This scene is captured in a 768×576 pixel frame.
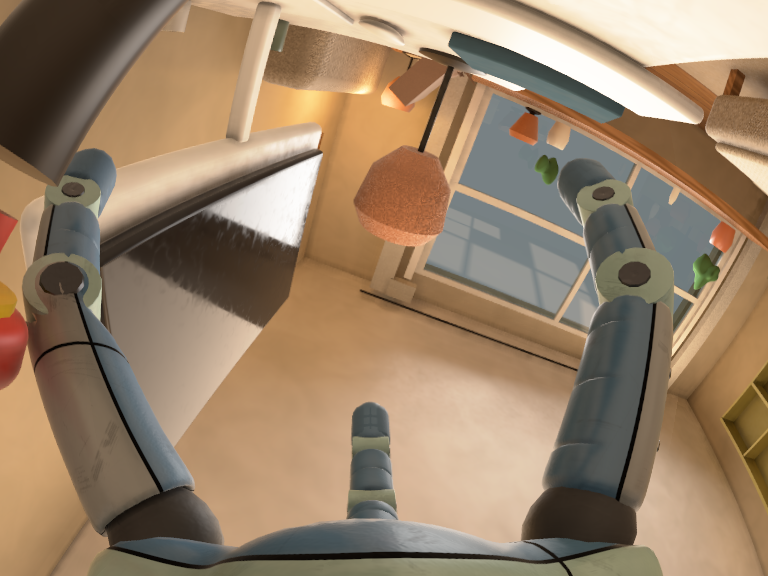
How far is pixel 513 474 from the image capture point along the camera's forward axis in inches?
87.21

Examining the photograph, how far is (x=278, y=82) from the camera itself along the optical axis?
138.6 centimetres

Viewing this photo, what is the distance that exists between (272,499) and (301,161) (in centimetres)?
158.2

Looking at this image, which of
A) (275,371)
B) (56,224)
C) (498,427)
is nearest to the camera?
(56,224)

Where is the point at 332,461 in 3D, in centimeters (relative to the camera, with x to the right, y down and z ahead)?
(-28.4, 95.8, 196.0)

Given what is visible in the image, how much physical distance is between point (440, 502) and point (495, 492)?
0.40 meters

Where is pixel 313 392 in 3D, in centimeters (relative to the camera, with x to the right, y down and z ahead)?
(-44.9, 66.5, 235.3)

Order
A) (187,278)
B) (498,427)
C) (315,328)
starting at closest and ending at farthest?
(187,278)
(498,427)
(315,328)

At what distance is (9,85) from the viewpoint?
2.8 centimetres

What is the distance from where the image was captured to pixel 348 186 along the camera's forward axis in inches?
133.02

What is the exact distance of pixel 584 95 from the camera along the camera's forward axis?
0.45 m

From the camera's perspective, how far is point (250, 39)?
57.1 cm

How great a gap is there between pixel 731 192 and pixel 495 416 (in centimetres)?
321.9

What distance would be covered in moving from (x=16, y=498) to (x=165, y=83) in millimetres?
1478

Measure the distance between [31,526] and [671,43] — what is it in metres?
1.91

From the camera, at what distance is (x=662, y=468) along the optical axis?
255.8 cm

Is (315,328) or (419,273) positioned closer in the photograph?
(315,328)

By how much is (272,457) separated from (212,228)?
5.348 ft

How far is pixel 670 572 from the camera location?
5.321 feet

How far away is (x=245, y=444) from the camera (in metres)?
1.86

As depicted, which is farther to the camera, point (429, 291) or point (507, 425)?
point (429, 291)

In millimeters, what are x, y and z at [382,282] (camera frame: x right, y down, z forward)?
(-14, -50, 3468)

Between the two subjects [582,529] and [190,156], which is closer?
[582,529]
